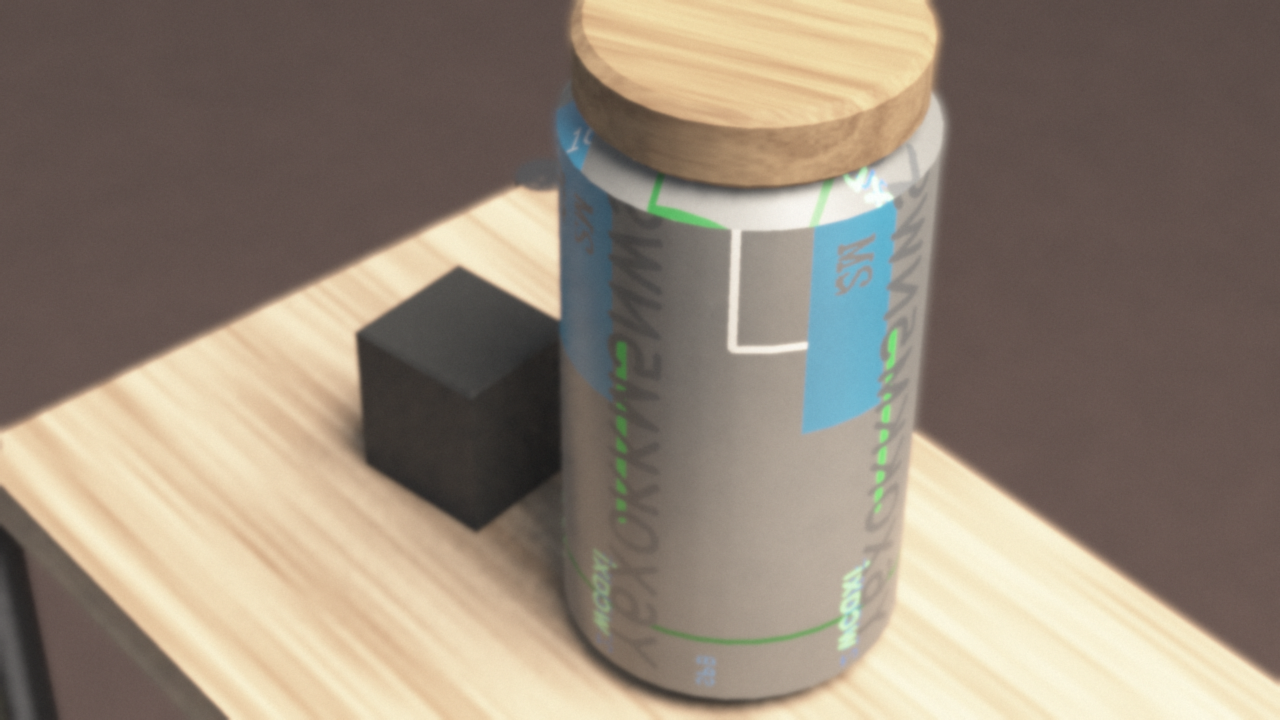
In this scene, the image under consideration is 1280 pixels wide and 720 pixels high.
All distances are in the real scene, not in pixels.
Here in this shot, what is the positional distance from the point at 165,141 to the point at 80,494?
2222mm

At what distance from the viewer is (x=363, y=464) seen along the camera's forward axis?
0.524 meters

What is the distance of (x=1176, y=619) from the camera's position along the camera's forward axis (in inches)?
19.28

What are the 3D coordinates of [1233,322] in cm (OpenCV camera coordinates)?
(59.1, -3.7, 244.8)

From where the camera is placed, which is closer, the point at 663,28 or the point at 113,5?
the point at 663,28

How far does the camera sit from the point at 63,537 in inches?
19.93

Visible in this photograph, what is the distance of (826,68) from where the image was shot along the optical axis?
0.396 m

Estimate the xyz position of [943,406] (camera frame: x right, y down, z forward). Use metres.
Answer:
(0.289, 0.044, 2.344)

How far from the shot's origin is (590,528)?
0.457 m

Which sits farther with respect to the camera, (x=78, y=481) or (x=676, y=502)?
(x=78, y=481)

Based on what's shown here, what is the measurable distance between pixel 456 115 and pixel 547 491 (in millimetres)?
2238

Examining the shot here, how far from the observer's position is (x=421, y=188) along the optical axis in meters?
2.619

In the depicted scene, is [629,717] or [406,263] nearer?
[629,717]

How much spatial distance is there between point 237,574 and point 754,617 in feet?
0.371

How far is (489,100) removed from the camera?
275.2cm

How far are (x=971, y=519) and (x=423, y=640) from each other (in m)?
0.117

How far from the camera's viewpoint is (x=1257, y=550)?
7.193ft
